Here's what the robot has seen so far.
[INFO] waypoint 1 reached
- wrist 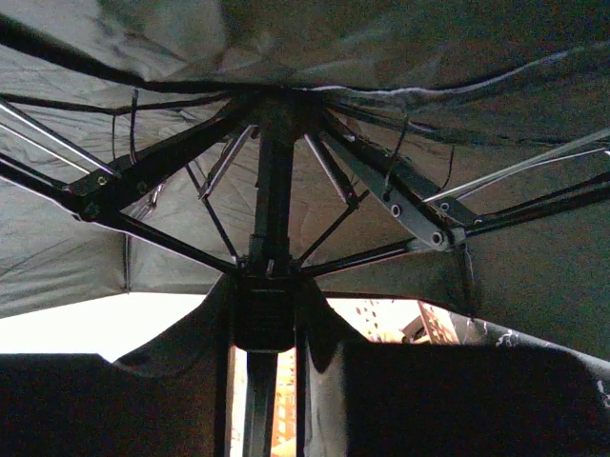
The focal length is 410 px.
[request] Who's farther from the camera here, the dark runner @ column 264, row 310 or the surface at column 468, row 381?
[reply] The dark runner @ column 264, row 310 is more distant.
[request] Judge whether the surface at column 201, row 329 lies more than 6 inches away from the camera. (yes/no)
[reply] no
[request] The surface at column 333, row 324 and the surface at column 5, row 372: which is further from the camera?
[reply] The surface at column 333, row 324, by depth.
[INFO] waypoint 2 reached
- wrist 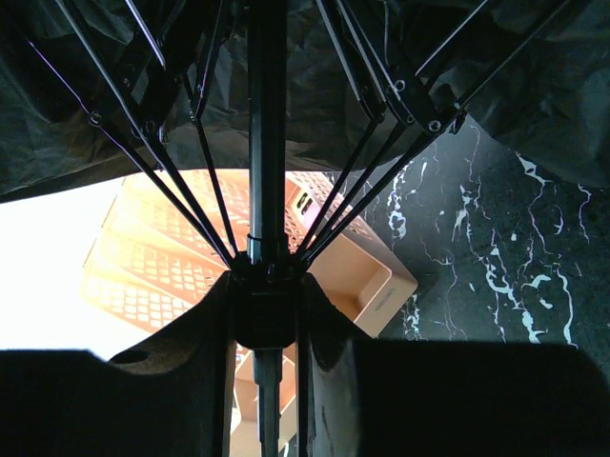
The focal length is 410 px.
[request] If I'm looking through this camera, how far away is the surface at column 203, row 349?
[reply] The depth is 3.2 inches.
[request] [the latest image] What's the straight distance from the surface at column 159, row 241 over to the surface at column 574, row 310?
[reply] Estimated: 22.2 inches.
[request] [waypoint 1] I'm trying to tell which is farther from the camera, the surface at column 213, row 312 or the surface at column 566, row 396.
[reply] The more distant is the surface at column 213, row 312.
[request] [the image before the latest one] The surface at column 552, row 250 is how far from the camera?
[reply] Roughly 20.0 inches from the viewpoint.
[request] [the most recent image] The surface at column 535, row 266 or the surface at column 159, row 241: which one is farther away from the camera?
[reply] My answer is the surface at column 159, row 241.
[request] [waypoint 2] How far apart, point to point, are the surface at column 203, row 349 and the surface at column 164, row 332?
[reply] Somewhere around 0.5 inches.
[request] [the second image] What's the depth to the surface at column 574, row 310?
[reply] I'd say 12.7 inches.
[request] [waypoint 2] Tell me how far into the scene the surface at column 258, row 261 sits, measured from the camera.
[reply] Around 5.0 inches.
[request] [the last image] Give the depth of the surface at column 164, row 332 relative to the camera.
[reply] Maybe 3.5 inches.
